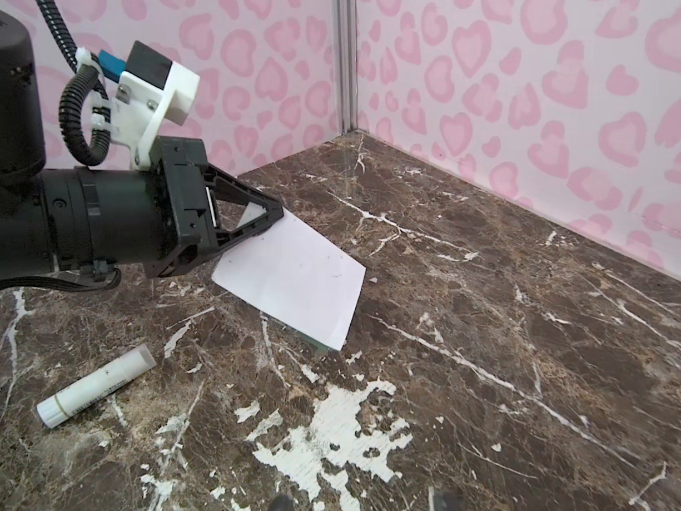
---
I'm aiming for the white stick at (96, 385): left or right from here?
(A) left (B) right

A

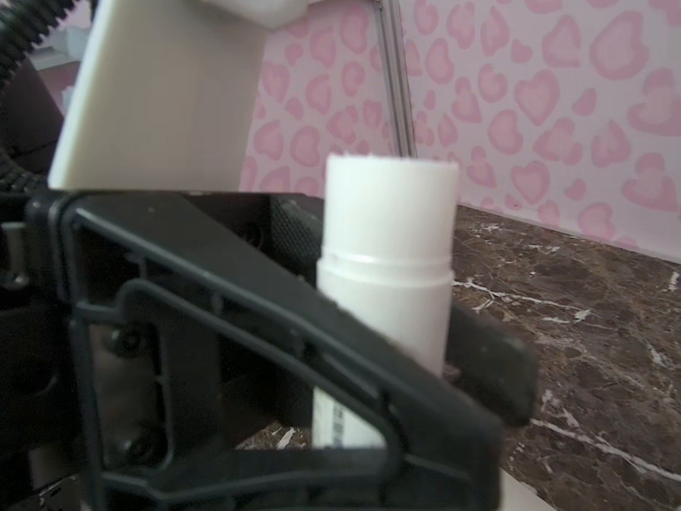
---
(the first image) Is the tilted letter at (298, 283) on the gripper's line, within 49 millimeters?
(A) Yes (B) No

B

